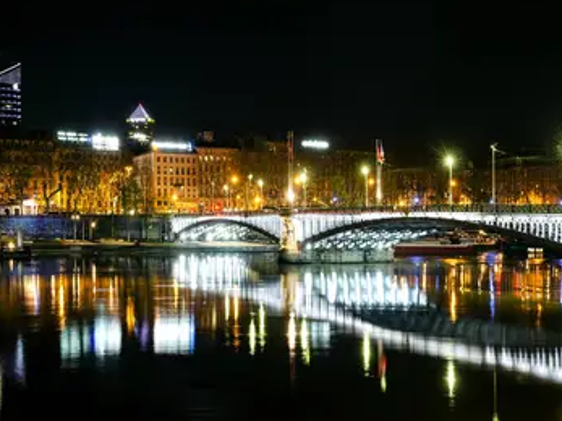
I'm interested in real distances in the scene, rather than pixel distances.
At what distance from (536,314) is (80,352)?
82.5 ft

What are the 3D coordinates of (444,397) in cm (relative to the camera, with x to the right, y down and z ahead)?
(478, 548, 2826)

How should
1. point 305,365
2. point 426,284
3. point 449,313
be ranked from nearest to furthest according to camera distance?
point 305,365 → point 449,313 → point 426,284

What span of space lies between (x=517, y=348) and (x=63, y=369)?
17.6 metres

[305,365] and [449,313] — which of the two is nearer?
[305,365]

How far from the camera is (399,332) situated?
4274 centimetres

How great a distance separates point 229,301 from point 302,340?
1648 centimetres

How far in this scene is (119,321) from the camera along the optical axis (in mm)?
45385

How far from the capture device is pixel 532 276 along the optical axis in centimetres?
7913

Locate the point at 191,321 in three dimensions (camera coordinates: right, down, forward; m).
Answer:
(-4.39, 5.44, 46.17)

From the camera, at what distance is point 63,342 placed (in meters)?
38.3

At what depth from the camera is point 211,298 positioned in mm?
57974

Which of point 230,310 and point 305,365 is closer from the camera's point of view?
point 305,365

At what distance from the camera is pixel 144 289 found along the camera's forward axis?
6461cm

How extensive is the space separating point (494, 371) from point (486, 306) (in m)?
22.3

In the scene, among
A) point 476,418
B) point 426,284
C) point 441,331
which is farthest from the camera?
point 426,284

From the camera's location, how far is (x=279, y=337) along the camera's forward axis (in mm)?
41054

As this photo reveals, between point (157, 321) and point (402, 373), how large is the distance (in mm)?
16904

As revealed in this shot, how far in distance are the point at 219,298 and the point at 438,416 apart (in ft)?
109

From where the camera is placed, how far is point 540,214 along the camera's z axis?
195ft

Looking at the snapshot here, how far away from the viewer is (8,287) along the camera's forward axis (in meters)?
64.4

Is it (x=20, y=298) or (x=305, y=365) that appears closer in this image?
(x=305, y=365)

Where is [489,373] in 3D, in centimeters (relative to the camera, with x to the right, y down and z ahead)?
(697, 543, 3226)
